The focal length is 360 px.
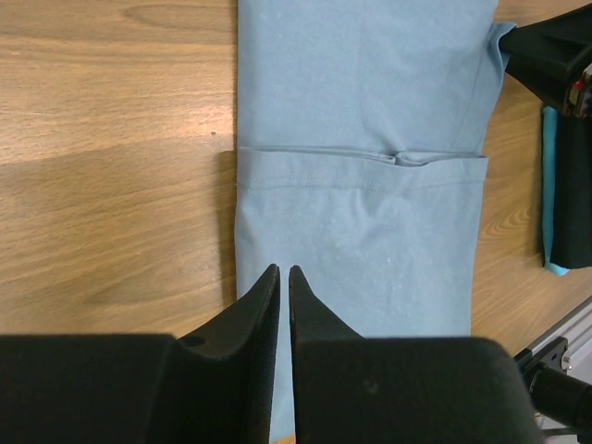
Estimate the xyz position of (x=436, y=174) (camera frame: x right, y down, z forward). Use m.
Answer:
(0.129, -0.049, 0.340)

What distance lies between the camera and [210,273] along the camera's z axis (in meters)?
0.23

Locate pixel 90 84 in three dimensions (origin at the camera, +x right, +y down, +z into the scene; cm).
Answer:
(-10.8, -7.4, 18.7)

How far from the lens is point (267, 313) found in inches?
3.81

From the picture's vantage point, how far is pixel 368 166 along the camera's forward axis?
294mm

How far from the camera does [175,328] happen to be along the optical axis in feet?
0.74

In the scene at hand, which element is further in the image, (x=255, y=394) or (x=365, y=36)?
(x=365, y=36)

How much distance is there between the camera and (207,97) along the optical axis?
220mm

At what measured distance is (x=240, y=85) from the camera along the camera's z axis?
228 millimetres

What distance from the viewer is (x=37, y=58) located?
17.4 centimetres

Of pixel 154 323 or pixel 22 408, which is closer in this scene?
pixel 22 408

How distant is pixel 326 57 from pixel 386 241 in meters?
0.16

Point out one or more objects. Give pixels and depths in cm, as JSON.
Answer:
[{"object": "cloth", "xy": [361, 92], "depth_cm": 28.0}]

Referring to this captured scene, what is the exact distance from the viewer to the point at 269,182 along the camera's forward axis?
23.9 centimetres

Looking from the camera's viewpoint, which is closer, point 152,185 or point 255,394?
point 255,394

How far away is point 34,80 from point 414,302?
328mm

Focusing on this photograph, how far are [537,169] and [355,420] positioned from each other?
51.8cm

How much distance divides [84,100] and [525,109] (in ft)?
1.46
